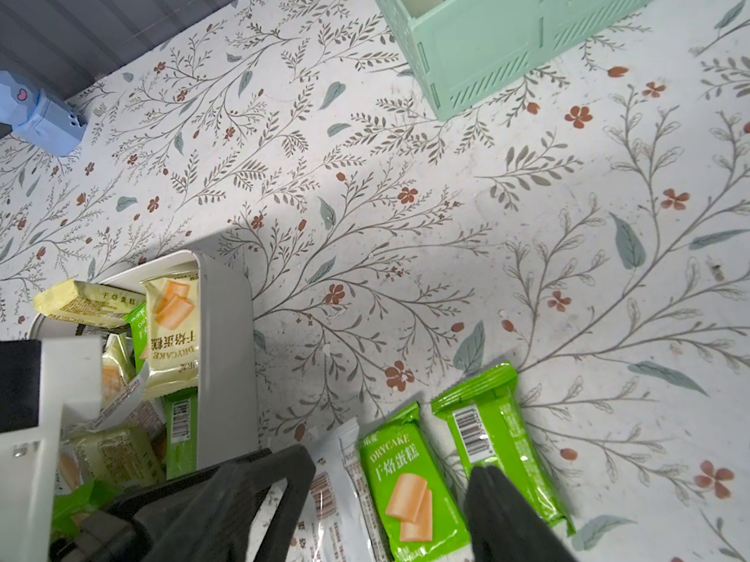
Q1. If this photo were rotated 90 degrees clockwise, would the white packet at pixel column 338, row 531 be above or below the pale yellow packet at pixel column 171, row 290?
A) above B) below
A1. B

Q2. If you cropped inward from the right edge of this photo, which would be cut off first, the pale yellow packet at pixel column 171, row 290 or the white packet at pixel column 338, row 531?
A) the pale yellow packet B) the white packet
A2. B

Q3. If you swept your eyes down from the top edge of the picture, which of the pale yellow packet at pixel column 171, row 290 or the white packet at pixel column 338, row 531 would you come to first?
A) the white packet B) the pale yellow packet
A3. B

